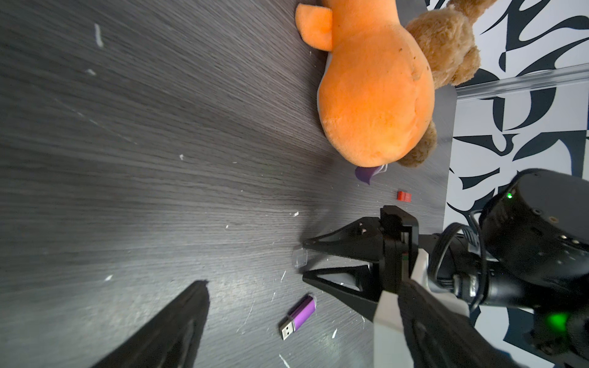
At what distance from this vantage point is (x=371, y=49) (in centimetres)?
16.7

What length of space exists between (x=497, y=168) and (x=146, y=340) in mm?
953

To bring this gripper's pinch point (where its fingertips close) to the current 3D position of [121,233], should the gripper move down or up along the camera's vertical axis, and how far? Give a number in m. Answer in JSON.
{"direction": "up", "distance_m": 0.021}

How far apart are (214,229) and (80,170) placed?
0.254 ft

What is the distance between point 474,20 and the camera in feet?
0.92

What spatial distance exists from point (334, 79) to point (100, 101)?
15.7 centimetres

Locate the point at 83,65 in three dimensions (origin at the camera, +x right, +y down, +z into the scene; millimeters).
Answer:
(-106, -51, 100)

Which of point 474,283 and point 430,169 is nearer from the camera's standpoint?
point 474,283

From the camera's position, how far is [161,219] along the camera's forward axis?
4.96 inches

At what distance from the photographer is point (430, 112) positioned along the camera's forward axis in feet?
0.62

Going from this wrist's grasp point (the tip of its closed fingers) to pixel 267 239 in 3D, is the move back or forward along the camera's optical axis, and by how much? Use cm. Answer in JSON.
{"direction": "forward", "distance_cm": 8.8}

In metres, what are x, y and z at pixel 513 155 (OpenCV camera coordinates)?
(0.698, -0.066, 0.672)

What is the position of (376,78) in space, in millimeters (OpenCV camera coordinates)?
(61, -74, 163)

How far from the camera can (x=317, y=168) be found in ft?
0.74

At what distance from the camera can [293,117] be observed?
0.20 meters

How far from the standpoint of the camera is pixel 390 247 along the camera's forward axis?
0.17 meters

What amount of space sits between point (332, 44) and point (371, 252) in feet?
0.59

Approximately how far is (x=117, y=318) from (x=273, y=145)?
144 mm

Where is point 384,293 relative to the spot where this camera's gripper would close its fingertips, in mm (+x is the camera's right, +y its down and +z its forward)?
(52, 18, 33)

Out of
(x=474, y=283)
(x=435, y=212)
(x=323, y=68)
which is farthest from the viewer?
(x=435, y=212)

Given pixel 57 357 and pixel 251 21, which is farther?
pixel 251 21

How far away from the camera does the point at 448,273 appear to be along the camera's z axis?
0.17 meters

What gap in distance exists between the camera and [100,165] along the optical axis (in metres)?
0.11

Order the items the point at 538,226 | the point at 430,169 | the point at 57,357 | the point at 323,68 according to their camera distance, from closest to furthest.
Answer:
the point at 57,357
the point at 538,226
the point at 323,68
the point at 430,169

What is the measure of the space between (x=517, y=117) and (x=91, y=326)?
3.416ft

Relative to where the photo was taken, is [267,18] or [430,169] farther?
[430,169]

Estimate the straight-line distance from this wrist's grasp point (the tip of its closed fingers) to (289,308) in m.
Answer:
0.14
